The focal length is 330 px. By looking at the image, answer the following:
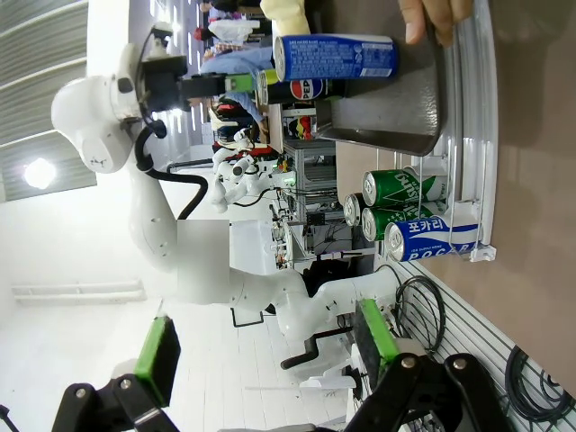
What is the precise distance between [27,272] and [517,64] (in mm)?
5532

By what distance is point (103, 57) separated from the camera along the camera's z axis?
3245 millimetres

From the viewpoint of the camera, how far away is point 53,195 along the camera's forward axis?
361.2 cm

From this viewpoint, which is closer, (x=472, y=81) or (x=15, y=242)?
(x=472, y=81)

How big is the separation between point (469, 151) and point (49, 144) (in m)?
4.623

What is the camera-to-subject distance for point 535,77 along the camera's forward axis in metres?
0.271

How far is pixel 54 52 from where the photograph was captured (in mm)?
2955

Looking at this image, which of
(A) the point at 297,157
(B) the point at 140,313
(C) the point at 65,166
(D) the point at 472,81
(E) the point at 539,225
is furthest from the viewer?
(B) the point at 140,313

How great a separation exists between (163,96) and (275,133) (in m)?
1.947

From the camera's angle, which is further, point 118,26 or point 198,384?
point 118,26

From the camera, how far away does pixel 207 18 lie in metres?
4.399

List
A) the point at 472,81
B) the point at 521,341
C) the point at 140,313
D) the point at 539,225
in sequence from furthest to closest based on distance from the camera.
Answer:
1. the point at 140,313
2. the point at 472,81
3. the point at 521,341
4. the point at 539,225

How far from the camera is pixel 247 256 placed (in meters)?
3.195

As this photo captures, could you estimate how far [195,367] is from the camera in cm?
294.7

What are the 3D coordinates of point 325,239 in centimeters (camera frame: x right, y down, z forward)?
(41.5, 18.6, 367.7)

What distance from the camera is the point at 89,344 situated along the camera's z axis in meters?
3.255

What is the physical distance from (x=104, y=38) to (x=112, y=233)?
2609 mm

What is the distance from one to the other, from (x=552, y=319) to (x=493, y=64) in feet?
1.075

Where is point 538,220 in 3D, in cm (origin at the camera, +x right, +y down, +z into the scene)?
(29.6, -0.3, 30.5)

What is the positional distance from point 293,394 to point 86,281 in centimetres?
335.3

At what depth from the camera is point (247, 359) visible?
3.123 meters

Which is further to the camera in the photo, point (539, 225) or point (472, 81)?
point (472, 81)

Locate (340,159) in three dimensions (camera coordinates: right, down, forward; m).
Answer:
(0.165, -0.203, 1.012)
